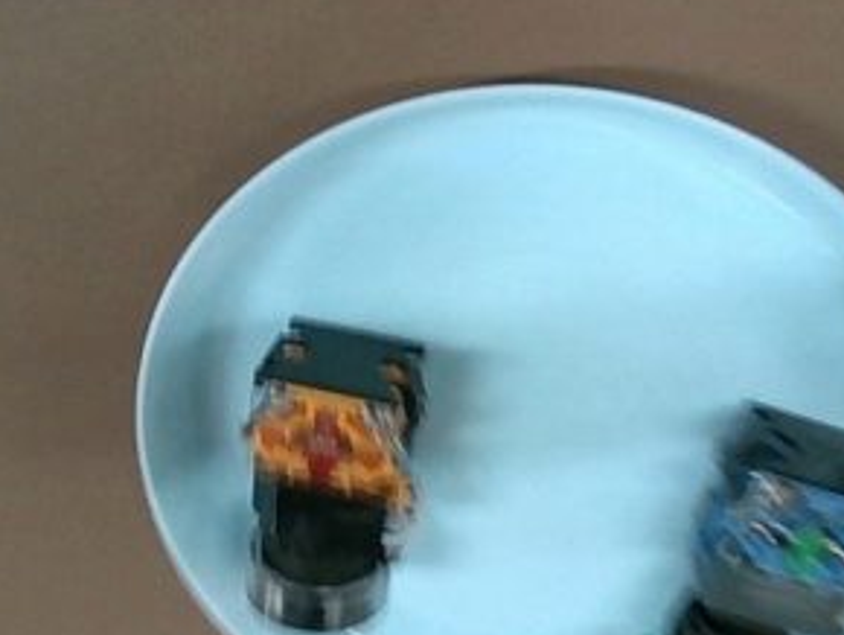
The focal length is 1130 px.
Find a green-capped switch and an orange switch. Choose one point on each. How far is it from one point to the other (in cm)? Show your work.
Green-capped switch: pixel (775, 563), depth ~ 23.8 cm
Orange switch: pixel (333, 467), depth ~ 24.0 cm
Gap in the image plane ~ 9.6 cm
Depth gap = 24.0 - 23.8 = 0.2 cm
Straight-line distance = sqrt(gap in the image plane**2 + depth gap**2) = sqrt(9.6**2 + 0.2**2) = 9.6 cm
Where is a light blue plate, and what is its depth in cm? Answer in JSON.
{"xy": [560, 420], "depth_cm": 25.9}
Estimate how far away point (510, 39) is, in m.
0.22
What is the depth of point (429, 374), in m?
0.26
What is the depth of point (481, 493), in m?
0.27
